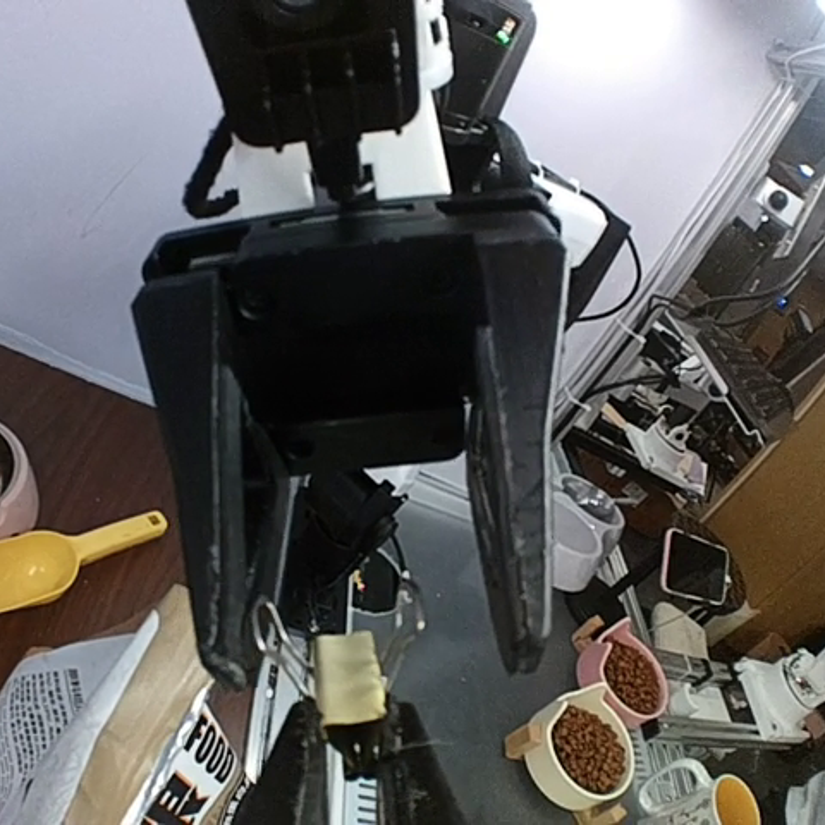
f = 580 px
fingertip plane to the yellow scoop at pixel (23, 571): 255 millimetres
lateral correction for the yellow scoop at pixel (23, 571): 259 millimetres to the left
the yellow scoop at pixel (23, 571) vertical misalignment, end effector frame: 180 millimetres down
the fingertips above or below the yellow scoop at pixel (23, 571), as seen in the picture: below
